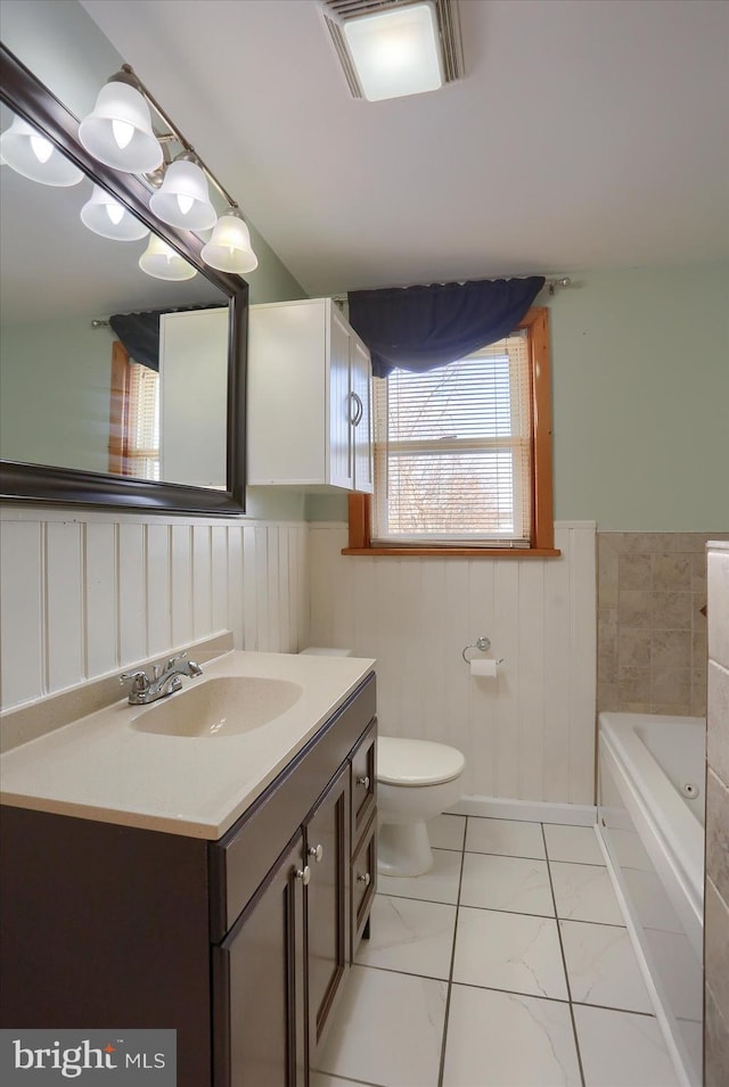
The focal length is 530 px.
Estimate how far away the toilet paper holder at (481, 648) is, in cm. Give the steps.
Edges: (462, 660), (504, 660)
True span ≈ 19.1 cm
Span in pixels = 504 − 462 = 42 px
Distance = focal length × true span ÷ span in pixels = 530 × 19.1 ÷ 42 = 241.0 cm
